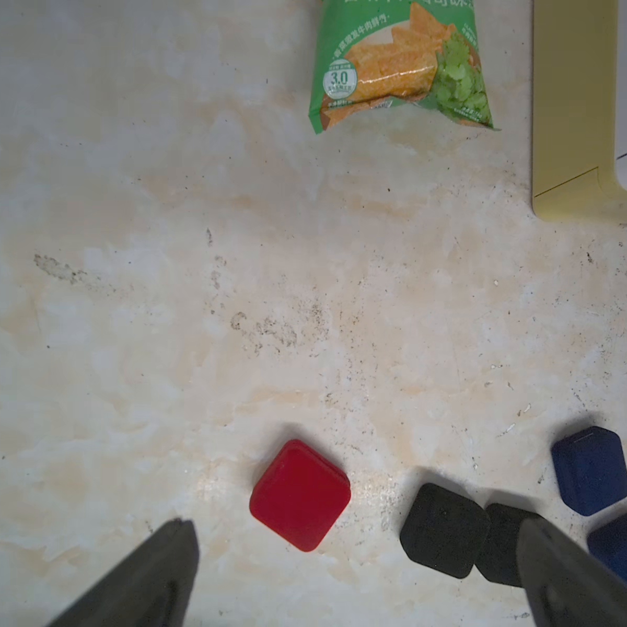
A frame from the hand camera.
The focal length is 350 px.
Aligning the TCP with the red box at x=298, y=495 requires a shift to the left.
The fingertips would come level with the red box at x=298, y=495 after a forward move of 10.6 cm.
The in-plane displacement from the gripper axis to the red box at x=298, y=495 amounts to 3.3 cm left and 11.5 cm down.
